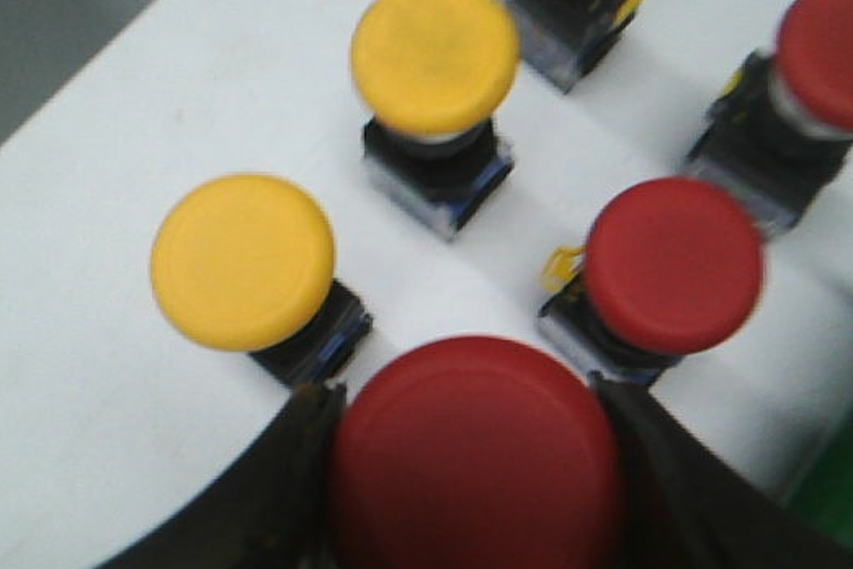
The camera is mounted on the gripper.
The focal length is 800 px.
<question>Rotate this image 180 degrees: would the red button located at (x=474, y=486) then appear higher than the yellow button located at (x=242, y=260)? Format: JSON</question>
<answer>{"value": "yes"}</answer>
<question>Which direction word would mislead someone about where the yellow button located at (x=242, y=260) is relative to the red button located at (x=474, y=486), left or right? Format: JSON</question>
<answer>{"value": "right"}</answer>
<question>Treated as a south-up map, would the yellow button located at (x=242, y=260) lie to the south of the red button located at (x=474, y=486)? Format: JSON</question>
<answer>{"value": "yes"}</answer>
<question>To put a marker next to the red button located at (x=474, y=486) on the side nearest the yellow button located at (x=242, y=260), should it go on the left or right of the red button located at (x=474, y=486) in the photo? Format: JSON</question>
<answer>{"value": "left"}</answer>
